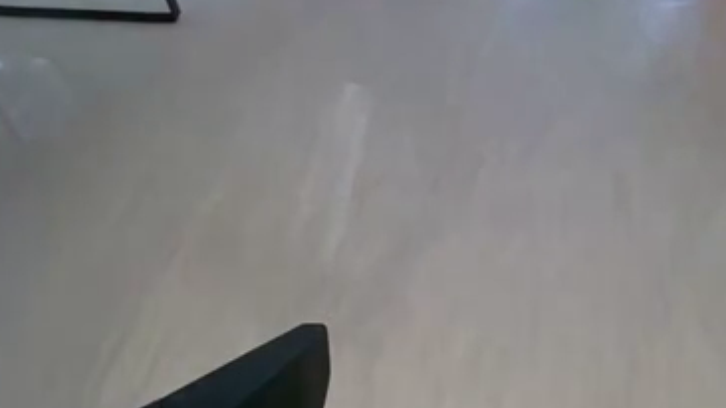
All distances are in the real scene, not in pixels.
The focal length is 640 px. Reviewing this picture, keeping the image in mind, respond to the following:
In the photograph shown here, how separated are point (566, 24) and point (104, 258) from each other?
34.0cm

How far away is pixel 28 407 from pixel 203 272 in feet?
0.315

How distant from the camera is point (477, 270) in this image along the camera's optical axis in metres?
0.322

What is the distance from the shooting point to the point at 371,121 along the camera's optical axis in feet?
1.337

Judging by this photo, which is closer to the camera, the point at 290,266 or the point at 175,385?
the point at 175,385

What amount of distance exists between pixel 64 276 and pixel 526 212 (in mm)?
244

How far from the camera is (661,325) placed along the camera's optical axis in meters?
0.288

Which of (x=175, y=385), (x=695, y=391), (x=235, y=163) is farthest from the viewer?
(x=235, y=163)

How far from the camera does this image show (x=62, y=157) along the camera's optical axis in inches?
16.34

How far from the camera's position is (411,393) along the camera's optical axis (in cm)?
28.2

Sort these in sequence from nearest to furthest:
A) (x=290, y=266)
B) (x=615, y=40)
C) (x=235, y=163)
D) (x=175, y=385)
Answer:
(x=175, y=385) → (x=290, y=266) → (x=235, y=163) → (x=615, y=40)

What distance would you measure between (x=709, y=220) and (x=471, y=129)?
148 mm

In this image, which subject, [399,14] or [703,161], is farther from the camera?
[399,14]

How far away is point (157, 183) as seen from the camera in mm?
391

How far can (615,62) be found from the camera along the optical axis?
16.70 inches

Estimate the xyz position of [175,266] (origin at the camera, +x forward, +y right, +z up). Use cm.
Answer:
(34.8, -9.6, -3.3)

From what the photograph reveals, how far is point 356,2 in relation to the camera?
1.646 feet

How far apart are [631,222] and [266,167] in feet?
0.691

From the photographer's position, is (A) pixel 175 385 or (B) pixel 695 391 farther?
(A) pixel 175 385

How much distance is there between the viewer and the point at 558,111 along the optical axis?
397 millimetres

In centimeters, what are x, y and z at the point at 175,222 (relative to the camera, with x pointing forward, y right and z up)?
(36.8, -10.0, -1.1)

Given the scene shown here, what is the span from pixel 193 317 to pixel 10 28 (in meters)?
0.322

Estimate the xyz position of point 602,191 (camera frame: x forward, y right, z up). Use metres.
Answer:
(0.348, 0.135, 0.008)
